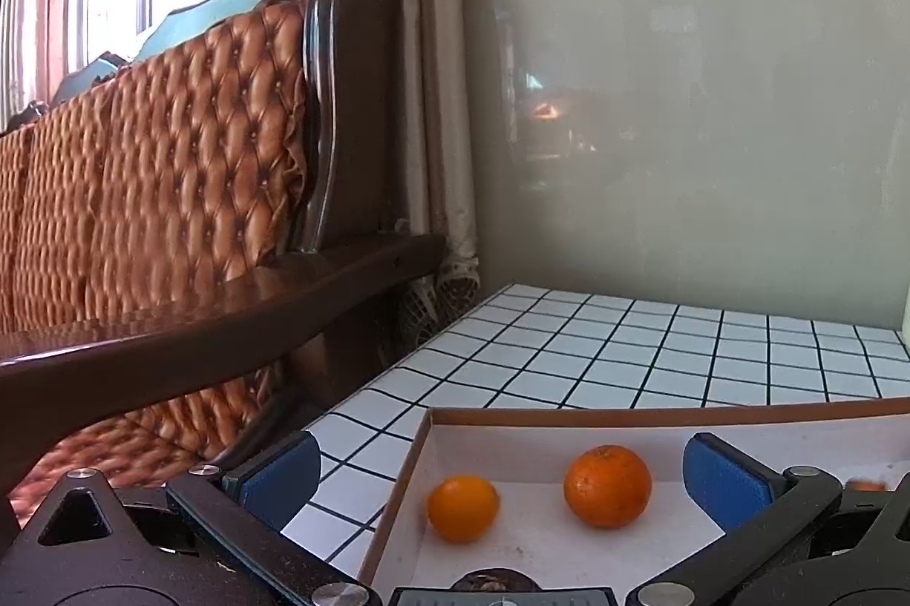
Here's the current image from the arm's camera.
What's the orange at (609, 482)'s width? 4.2 cm
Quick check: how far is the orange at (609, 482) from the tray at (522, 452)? 5.3 cm
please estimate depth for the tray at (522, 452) 28.4 cm
